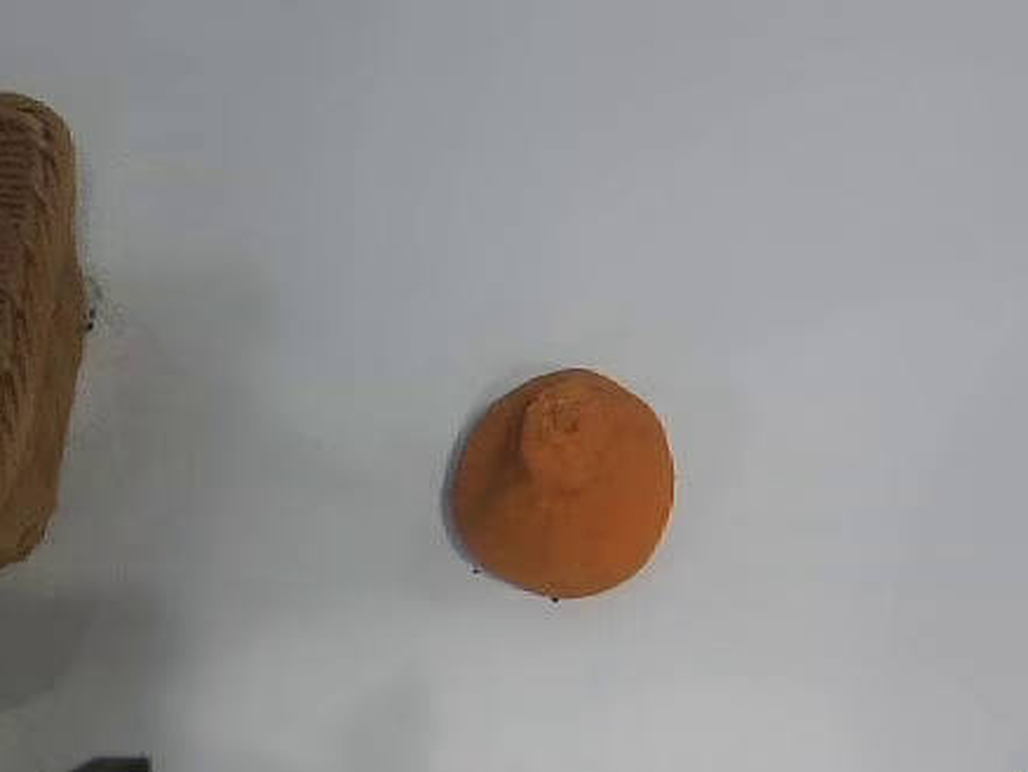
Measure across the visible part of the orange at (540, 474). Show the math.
Real size ~ 7.9 cm
Edge pixels: (457, 443), (666, 521)
Size in pixels = sqrt((666 - 457)**2 + (521 - 443)**2) = 223 px
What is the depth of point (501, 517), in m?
0.39
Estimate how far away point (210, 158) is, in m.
0.46
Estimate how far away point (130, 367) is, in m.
0.44
